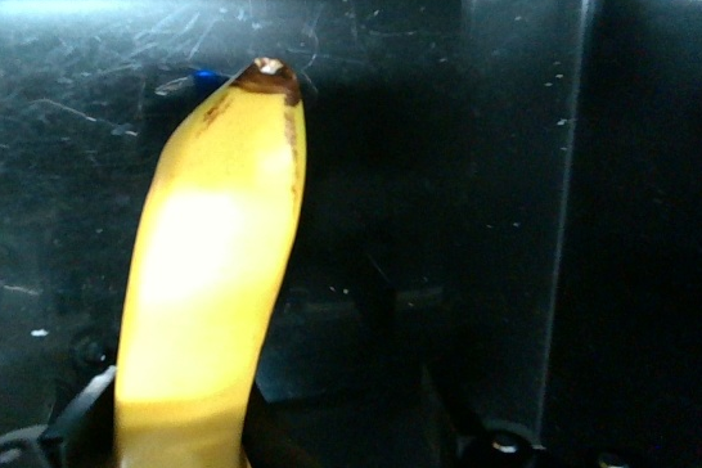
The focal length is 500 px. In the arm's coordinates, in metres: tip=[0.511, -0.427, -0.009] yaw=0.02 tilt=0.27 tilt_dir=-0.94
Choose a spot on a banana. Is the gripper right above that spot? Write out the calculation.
Banana: pixel (216, 257)
Going straight down, the gripper lands at: (278, 375)
Gap right in the picture ≈ -0.015 m
Gap up in the picture ≈ 0.063 m
Picture right, in the arm's axes = (cos(yaw), sin(yaw)) = (cos(0.02), sin(0.02)) = (1.000, 0.020)
Picture up, in the arm's axes = (-sin(yaw), cos(yaw)) = (-0.020, 1.000)
Move = gap right × picture right + gap up × picture up = -0.015 × (1.000, 0.020) + 0.063 × (-0.020, 1.000) = (-0.016, 0.063) m
New position = tip + move = (0.511, -0.427) + (-0.016, 0.063) = (0.495, -0.364) m
Distance to move = √((-0.016)² + 0.063²) = 0.065 m
Lined up (within 0.02 m)? 0.065 ≥ 0.02, so no
